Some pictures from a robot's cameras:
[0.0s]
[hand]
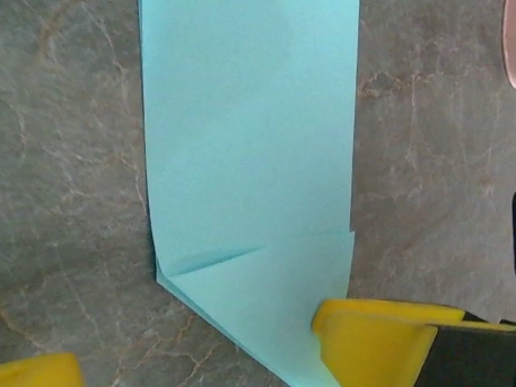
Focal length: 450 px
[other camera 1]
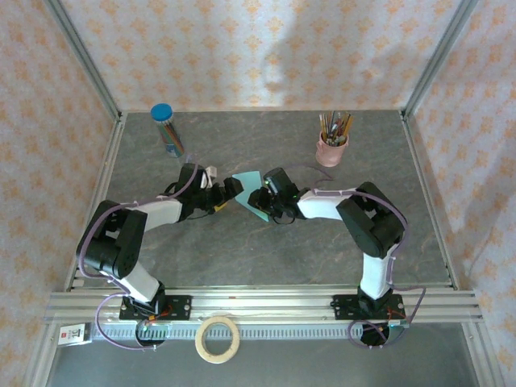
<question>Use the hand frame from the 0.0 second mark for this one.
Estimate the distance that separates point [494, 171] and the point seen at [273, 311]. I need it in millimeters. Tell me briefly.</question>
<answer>269 millimeters or so.</answer>
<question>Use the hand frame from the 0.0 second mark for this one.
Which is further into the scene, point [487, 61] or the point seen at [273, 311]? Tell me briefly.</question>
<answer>Point [487, 61] is farther.</answer>
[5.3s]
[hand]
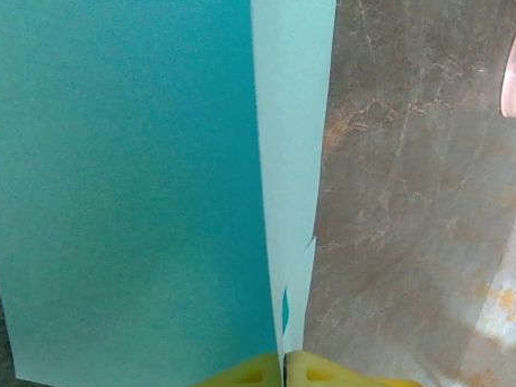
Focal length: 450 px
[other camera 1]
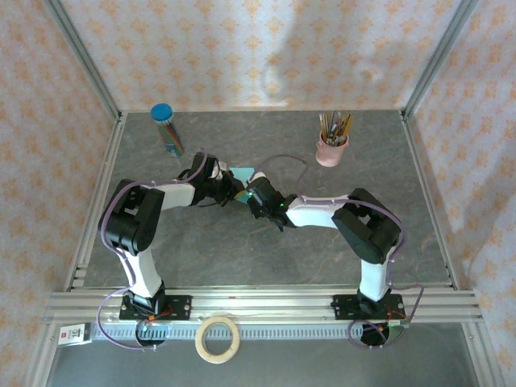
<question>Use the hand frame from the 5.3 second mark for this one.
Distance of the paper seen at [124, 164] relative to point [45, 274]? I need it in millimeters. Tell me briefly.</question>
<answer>Around 25 millimeters.</answer>
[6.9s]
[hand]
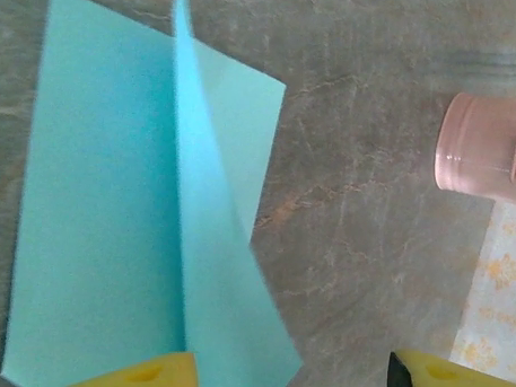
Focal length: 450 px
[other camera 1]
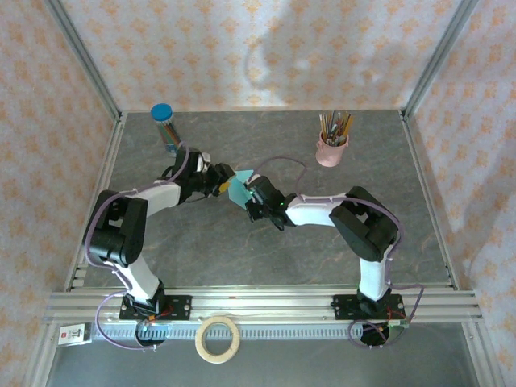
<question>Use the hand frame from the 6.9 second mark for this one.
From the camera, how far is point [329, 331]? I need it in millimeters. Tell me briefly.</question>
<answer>Close to 288 millimeters.</answer>
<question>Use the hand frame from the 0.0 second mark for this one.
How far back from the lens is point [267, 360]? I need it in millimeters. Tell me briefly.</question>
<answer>It's roughly 161 millimeters from the lens.</answer>
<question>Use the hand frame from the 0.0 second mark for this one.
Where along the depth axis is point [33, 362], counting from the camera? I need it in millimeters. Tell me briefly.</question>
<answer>Roughly 87 millimeters.</answer>
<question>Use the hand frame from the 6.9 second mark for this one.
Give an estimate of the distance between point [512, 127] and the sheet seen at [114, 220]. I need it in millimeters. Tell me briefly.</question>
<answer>approx 325 millimeters</answer>
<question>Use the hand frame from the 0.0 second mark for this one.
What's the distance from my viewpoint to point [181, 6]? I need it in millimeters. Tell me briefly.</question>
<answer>Point [181, 6] sits about 130 millimeters away.</answer>
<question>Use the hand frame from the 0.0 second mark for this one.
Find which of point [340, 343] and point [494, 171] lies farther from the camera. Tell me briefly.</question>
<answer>Point [494, 171] is farther.</answer>
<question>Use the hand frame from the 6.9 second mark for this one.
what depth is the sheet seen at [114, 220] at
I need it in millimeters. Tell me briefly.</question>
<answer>It's about 142 millimeters away.</answer>
